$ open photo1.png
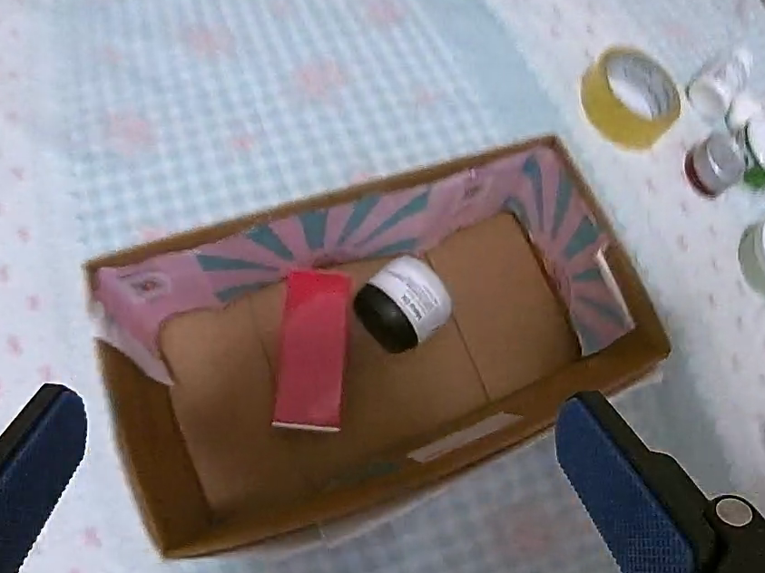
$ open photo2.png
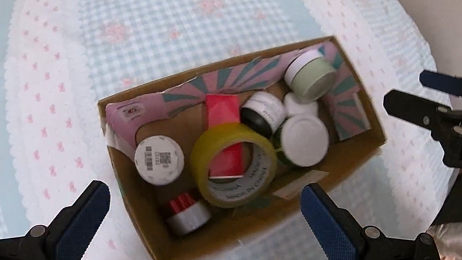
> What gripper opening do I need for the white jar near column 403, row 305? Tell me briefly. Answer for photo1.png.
About 2.2 in.
